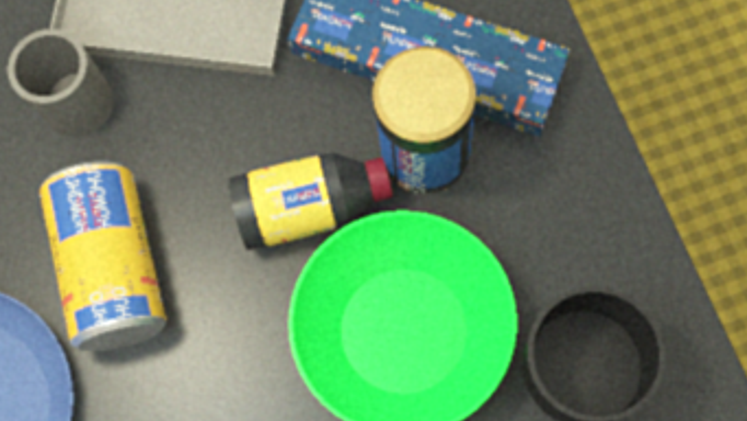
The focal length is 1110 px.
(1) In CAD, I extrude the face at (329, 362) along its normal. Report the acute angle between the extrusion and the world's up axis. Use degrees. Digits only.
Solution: 46
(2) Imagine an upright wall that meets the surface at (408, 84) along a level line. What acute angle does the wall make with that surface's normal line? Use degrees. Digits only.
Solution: 0
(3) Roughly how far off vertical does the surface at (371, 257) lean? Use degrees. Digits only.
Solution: 44
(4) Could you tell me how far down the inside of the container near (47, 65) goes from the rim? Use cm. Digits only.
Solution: 6.8
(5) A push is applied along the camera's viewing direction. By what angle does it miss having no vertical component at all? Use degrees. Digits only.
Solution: 73
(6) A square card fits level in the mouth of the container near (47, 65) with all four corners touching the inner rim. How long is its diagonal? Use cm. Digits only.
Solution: 4.8
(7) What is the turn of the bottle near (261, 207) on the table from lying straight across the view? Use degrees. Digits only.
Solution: 14
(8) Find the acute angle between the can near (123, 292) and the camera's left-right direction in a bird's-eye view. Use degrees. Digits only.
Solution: 75
